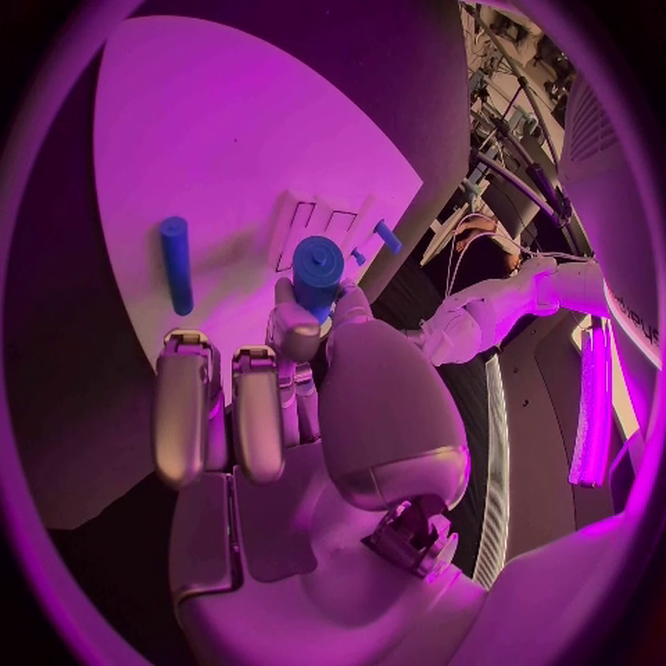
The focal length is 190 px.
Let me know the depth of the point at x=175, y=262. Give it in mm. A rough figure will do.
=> That's 74mm.
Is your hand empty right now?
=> No, my fingers are holding a blue cylinder.
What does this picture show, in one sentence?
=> A robotic hand is holding a blue cylinder over a pale table with other blue pieces on it, all lit in purple-pink light.
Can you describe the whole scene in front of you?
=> My metallic-looking robotic fingers are gripping a blue cylinder above a pale, curved-edged tabletop bathed in purple light. More blue cylindrical pieces and a pale object with rectangular outlines are on the table. Off to the right are a pale robotic arm and a cluttered background with cables and poles.
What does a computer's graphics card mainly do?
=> It processes and produces the images that are shown on the screen.
